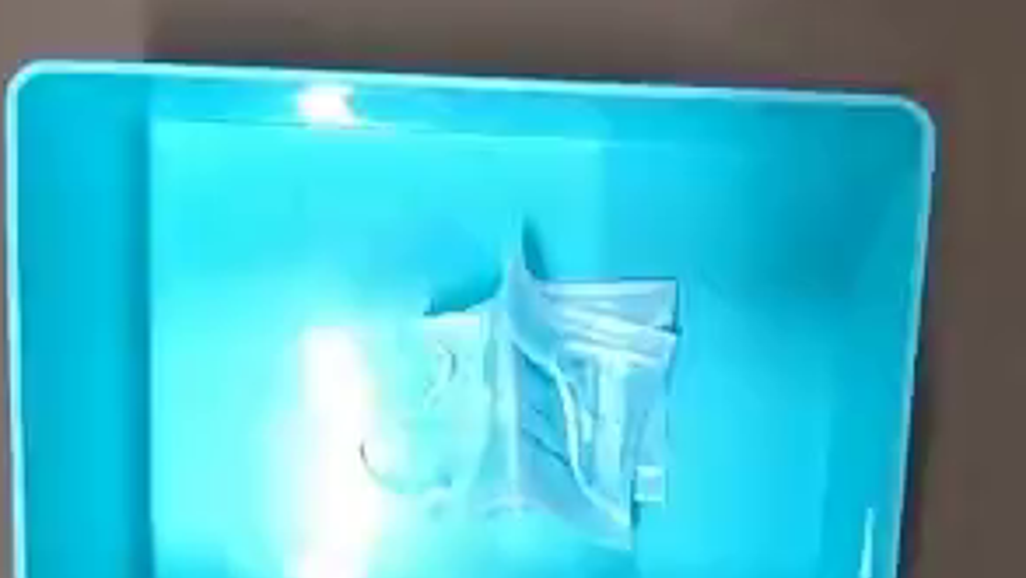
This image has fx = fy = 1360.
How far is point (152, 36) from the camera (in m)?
0.557
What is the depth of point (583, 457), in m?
0.565
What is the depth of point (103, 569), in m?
0.556
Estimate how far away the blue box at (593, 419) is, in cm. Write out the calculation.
True size ≈ 32.4 cm
Endpoints: (12, 394), (908, 434)
Size in pixels = √((908 - 12)² + (434 - 394)²) = 897 px
Distance = focal length · true size / size in pixels = 1360 · 32.4 / 897 = 49.1 cm
